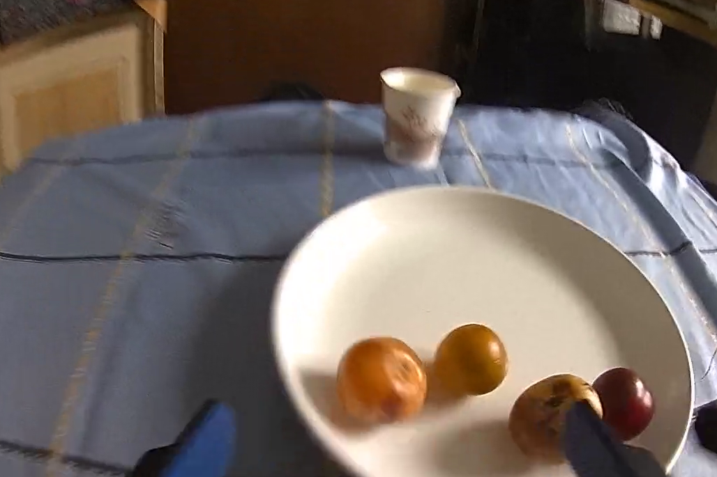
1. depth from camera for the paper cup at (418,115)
37.0cm
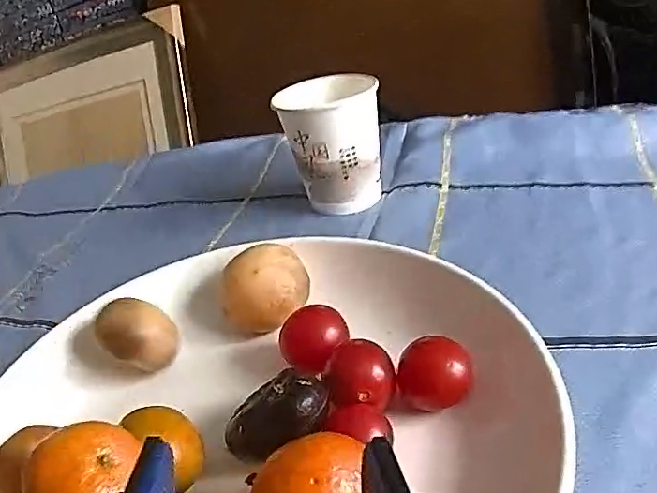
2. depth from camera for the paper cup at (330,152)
36.7cm
